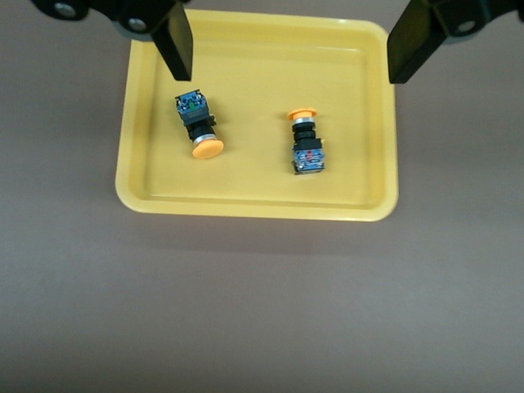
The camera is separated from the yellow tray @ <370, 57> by 45 centimeters.
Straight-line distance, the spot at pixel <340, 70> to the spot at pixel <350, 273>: 27 centimeters.
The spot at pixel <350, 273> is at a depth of 41 centimeters.
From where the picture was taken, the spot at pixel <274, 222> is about 42 centimeters away.
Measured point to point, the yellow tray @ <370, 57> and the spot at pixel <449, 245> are 27 centimeters apart.
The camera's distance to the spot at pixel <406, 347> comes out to 40 centimeters.
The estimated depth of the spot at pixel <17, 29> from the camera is 44 centimeters.
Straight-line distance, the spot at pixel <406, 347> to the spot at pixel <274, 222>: 22 centimeters.
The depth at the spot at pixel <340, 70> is 46 centimeters.
